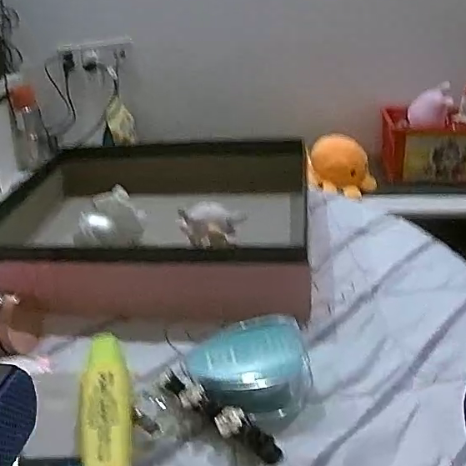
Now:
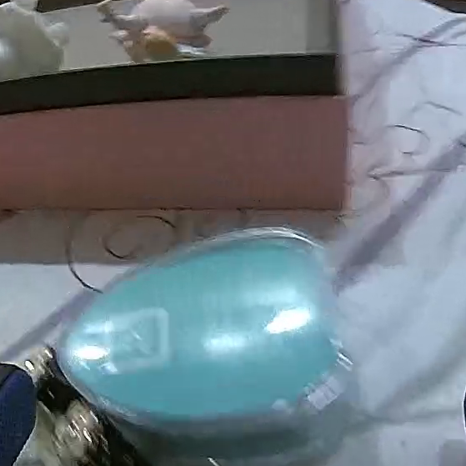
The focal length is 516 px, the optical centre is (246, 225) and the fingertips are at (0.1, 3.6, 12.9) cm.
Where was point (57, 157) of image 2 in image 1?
[163, 288]
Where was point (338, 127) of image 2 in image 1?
[308, 281]
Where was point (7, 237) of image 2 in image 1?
[126, 329]
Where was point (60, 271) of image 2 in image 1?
[163, 345]
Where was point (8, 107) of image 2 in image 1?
[122, 258]
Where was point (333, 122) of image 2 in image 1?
[303, 277]
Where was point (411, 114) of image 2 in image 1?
[347, 274]
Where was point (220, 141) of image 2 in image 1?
[250, 284]
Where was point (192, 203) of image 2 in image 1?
[232, 316]
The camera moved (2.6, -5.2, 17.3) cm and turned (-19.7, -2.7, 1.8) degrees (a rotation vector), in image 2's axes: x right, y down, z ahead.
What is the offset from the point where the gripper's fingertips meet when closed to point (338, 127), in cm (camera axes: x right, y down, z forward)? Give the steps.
Same point in image 1: (308, 281)
Lens distortion: too large to triangulate
Estimated depth ≈ 15.0 cm
Right of the camera = (x - centre x) · depth / focal length = (338 - 246) · 15.0 / 516 = 2.7 cm
Down from the camera = (y - centre y) · depth / focal length = (127 - 225) · 15.0 / 516 = -2.8 cm
From the fingertips = (right, down, depth) - fingertips = (2.7, -2.8, 15.0) - (0.1, 3.6, 12.9) = (2.6, -6.4, 2.1) cm
Between the fingers? no
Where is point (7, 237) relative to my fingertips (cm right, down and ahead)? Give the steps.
Same point in image 1: (126, 329)
Lens distortion: too large to triangulate
Estimated depth ≈ 18.5 cm
Right of the camera ≈ -9.3 cm
Down from the camera ≈ 0.4 cm
From the fingertips = (right, down, depth) - fingertips = (-9.3, 0.4, 18.5) - (0.1, 3.6, 12.9) = (-9.4, -3.2, 5.6) cm
Between the fingers? no
